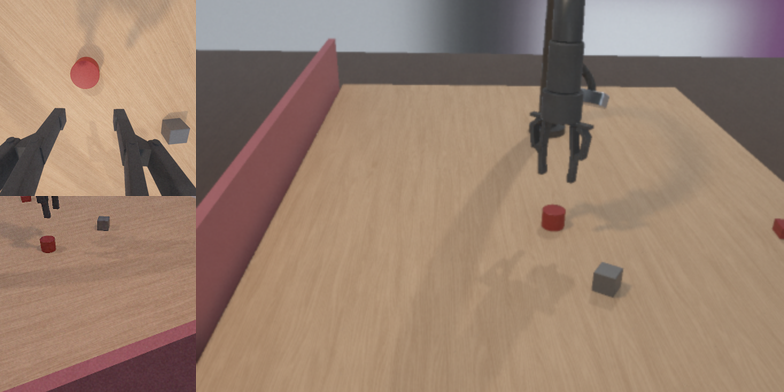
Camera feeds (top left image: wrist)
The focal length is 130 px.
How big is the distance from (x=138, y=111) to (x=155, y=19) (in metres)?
0.153

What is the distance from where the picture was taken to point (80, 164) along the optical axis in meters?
0.315

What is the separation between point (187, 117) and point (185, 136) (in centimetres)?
4.3

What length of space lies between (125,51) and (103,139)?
0.183 metres

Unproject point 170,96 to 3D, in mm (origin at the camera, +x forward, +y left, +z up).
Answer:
(237, -132, 3)

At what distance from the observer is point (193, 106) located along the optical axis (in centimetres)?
24.6

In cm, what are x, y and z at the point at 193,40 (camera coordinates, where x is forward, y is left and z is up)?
(19.5, -14.5, 8.7)

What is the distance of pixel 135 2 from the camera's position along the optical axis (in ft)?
0.574

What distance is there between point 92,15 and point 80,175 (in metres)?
0.350

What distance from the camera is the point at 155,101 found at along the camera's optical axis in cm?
24.1

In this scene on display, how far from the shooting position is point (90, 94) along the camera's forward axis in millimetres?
234

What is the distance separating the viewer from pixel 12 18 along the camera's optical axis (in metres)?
0.183

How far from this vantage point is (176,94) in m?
0.235

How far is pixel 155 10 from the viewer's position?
0.179 m

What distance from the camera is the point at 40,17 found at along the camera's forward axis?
0.182m

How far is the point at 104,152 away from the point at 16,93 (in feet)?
0.710

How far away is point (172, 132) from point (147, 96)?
76 mm

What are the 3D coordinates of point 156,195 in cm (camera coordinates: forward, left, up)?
(37.6, -16.9, -28.1)
